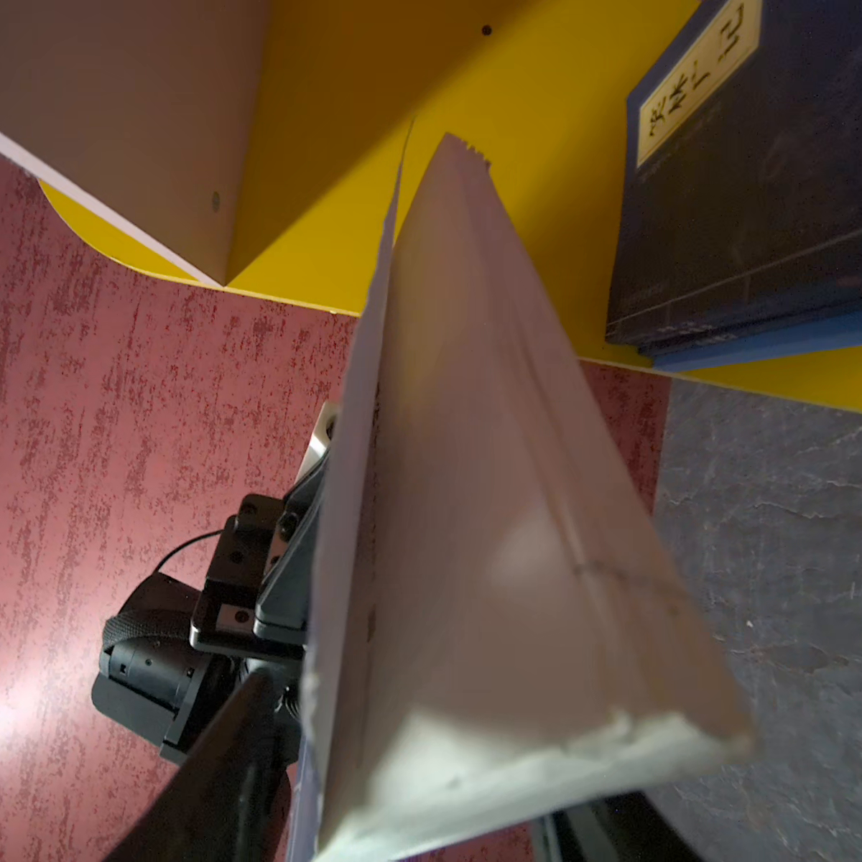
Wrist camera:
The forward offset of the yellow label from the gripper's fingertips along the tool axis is 0.175 meters.
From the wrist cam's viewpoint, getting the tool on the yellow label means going up.
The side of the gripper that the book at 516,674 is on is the right.
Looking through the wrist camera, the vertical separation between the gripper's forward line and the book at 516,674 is 0.037 meters up.
